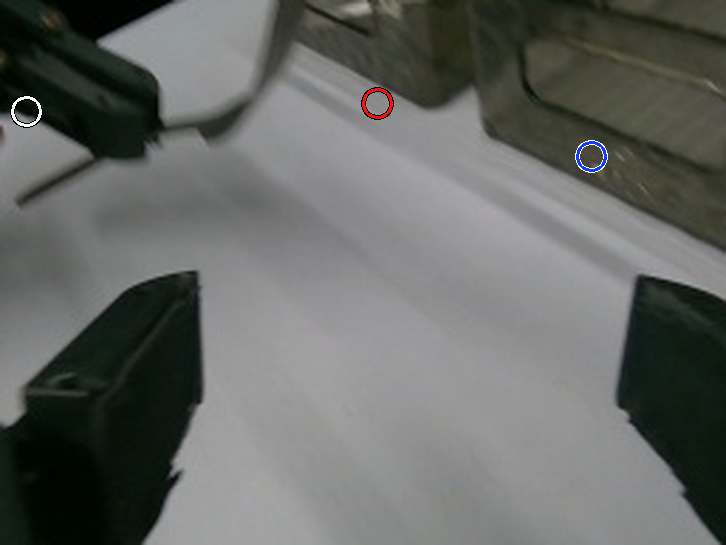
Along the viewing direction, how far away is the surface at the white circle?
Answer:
0.190 meters
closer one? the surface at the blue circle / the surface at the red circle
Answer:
the surface at the blue circle
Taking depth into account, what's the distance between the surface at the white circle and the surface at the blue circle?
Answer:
0.198 meters
